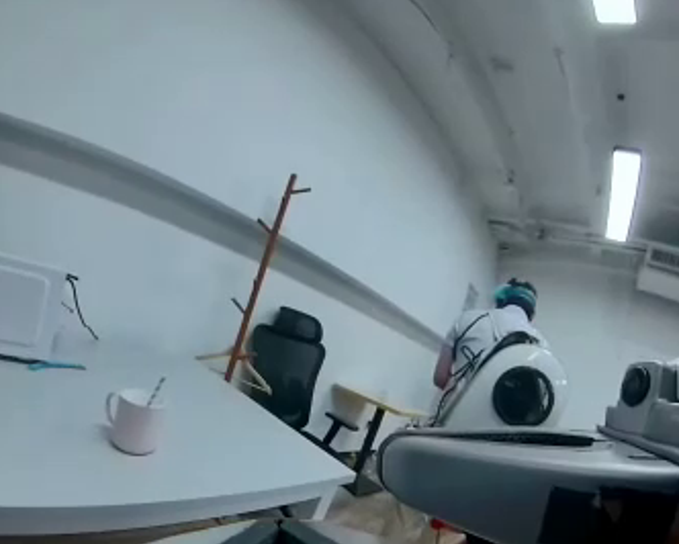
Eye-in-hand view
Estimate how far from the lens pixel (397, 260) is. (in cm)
243.7 centimeters

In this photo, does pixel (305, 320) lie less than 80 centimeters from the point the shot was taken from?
no

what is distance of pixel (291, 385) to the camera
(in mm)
1696 millimeters

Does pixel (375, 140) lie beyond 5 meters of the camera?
no

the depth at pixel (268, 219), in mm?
1574 millimeters

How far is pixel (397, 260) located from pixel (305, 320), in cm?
95.9 centimeters

